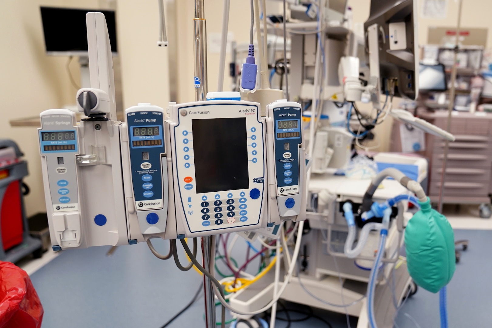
**Question:** What distance is the green breathing bag at column 429, row 248 from the camera at?
**Answer:** 132.0 cm

**Question:** how far is it the point at column 131, row 203 to the purple cable connector at column 249, row 70
**Answer:** 38.9 cm

**Question:** which is deeper the purple cable connector or the ventilator circuit tubing at column 353, row 233
**Answer:** The ventilator circuit tubing

